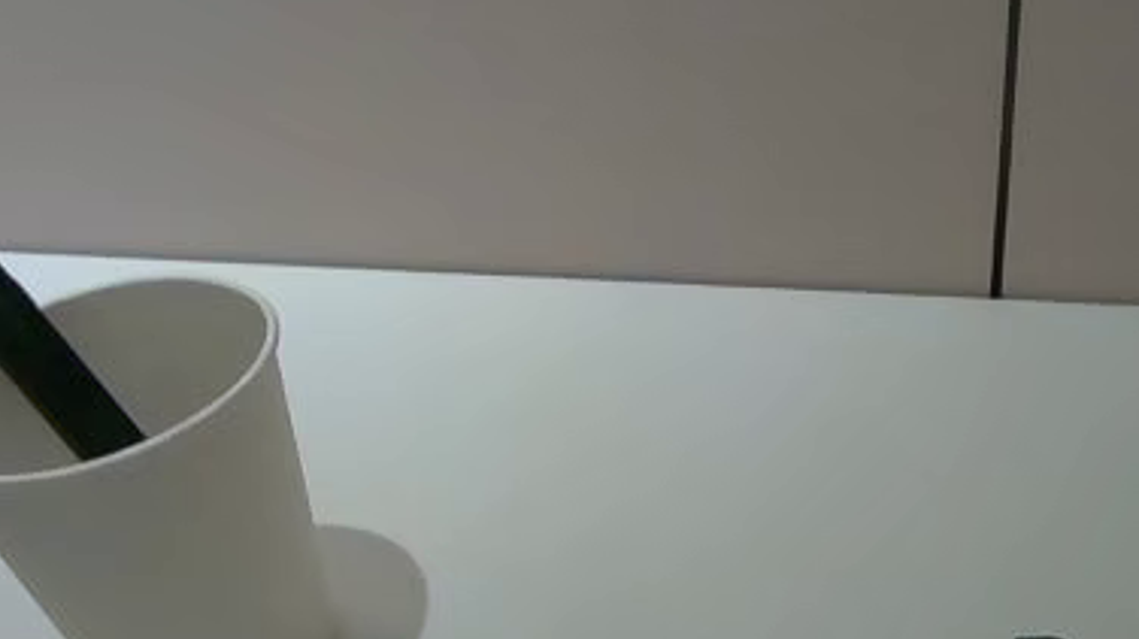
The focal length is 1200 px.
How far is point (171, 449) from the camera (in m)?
0.273
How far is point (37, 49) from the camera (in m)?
0.511
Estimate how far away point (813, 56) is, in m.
0.454
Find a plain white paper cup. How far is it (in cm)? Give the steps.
Position in the image: (171, 561)
Endpoints: (38, 600), (283, 393)
Apparent size = √((283 − 38)² + (600 − 393)²) = 321 px
Real size ≈ 7.8 cm
Depth = focal length × real size ÷ apparent size = 1200 × 7.8 ÷ 321 = 29.2 cm
